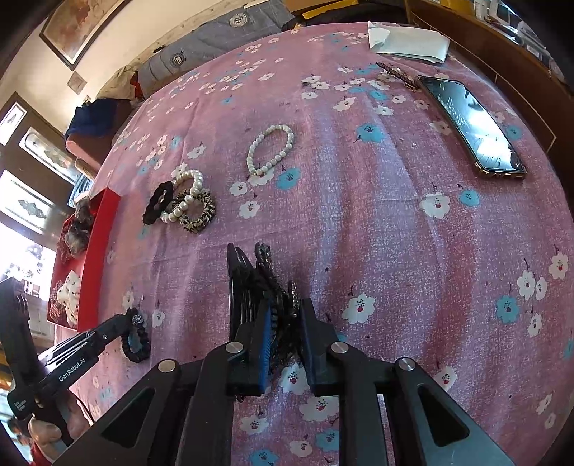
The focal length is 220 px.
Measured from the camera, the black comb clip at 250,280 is 13.1 centimeters away.
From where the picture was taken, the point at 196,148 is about 25.8 centimeters away.
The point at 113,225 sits 27.8 centimeters from the camera.
